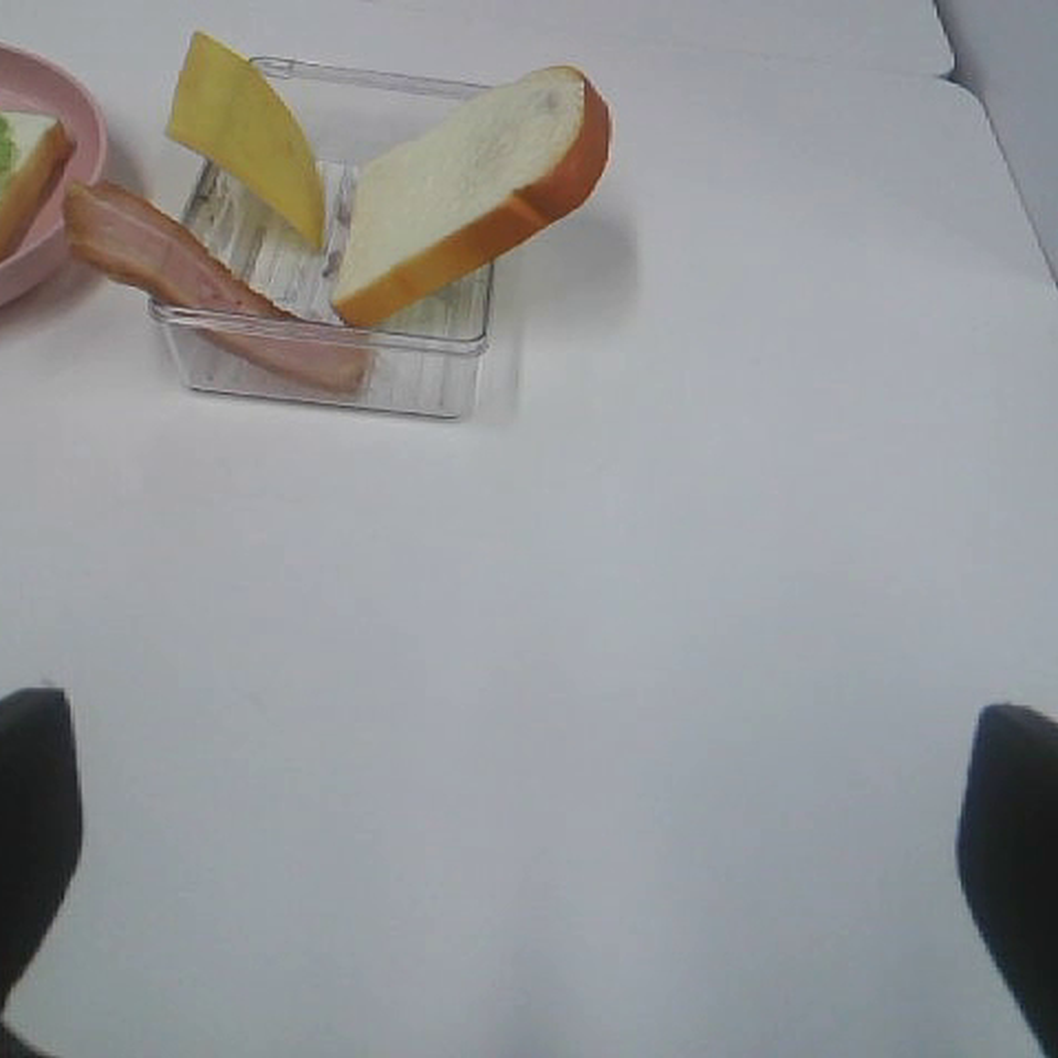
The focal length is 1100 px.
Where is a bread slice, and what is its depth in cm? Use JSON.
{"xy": [519, 155], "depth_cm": 44.5}
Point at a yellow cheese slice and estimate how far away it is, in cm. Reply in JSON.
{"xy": [230, 115], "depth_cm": 49.1}
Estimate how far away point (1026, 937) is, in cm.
10.9
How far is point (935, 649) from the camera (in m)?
0.406
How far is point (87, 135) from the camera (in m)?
0.521
